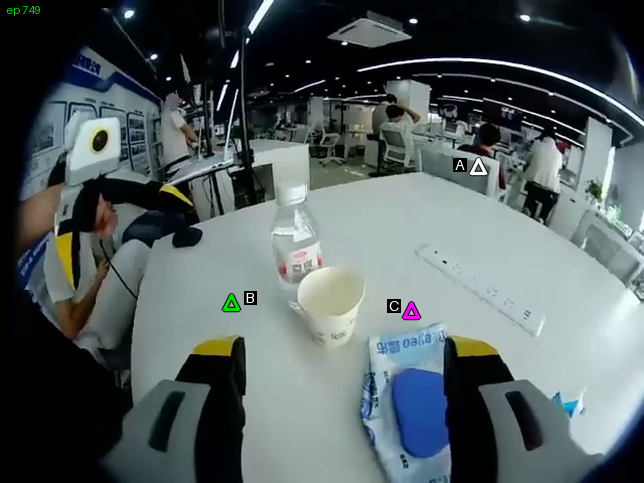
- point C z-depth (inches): 11.8
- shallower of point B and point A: point B
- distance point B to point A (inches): 41.1
